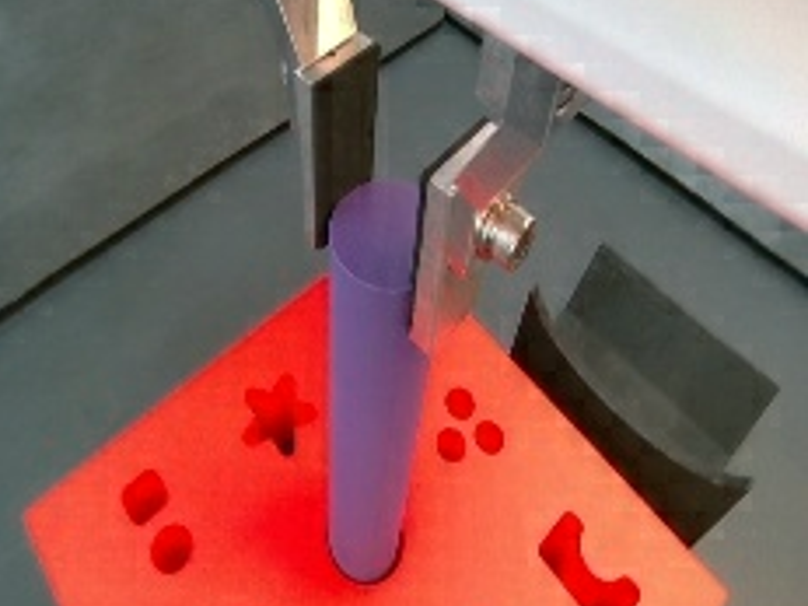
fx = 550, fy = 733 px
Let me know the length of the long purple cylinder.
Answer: I make the long purple cylinder about 14 cm.
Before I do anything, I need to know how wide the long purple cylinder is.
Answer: 3 cm wide.
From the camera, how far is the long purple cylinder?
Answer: 15 cm from the camera.
